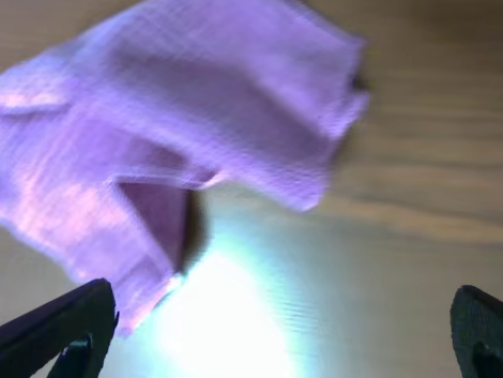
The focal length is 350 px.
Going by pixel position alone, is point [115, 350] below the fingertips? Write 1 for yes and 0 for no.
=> 1
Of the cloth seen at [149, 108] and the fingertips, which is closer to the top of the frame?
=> the cloth seen at [149, 108]
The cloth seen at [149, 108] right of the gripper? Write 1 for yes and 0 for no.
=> 0
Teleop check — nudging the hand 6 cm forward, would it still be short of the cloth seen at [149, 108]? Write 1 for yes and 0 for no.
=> 1
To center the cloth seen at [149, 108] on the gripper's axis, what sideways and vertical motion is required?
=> left by 7.3 cm; up by 3.0 cm
